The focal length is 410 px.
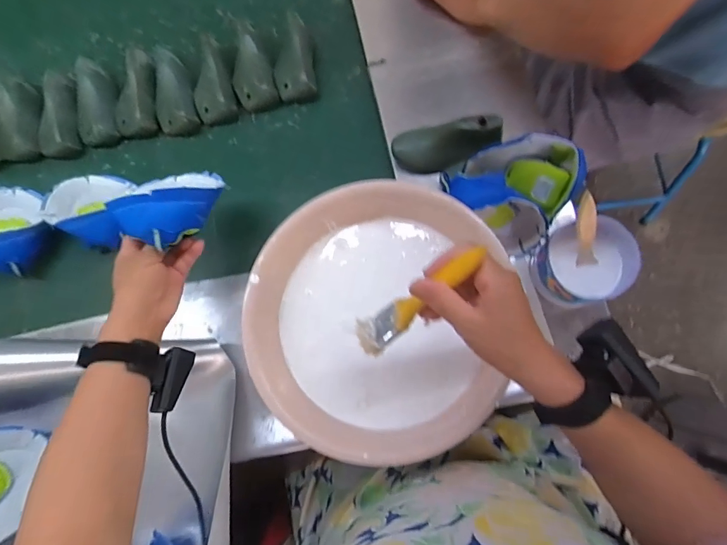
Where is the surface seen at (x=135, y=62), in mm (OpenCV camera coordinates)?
(-366, -340, 694)

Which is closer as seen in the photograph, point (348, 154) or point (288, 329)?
point (288, 329)

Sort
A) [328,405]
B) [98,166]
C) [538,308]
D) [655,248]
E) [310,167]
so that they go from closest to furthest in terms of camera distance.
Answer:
[328,405]
[538,308]
[310,167]
[98,166]
[655,248]

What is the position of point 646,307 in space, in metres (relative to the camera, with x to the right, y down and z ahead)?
(0.864, 0.107, 1.191)

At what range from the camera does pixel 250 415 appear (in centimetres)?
56.3

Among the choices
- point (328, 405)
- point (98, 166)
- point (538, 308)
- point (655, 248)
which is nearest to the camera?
point (328, 405)

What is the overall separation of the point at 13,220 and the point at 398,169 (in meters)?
0.611

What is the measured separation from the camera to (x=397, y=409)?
498 mm

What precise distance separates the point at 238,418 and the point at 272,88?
0.516 meters

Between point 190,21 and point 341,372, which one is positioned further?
point 190,21

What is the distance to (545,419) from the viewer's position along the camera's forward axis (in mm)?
344

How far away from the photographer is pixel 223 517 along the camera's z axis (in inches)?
19.06

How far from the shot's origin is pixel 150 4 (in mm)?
781

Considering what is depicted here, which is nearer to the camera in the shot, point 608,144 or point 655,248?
point 608,144

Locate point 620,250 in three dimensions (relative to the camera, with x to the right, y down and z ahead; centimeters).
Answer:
(32.2, -2.8, 49.2)

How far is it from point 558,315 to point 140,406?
532 millimetres

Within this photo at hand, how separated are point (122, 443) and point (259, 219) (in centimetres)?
37.1

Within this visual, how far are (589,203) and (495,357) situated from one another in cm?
25.5

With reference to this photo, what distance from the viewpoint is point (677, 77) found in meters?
0.602

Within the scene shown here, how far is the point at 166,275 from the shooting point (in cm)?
49.8

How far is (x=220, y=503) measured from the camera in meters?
0.488

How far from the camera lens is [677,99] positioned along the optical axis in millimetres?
632

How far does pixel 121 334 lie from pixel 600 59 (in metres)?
0.657
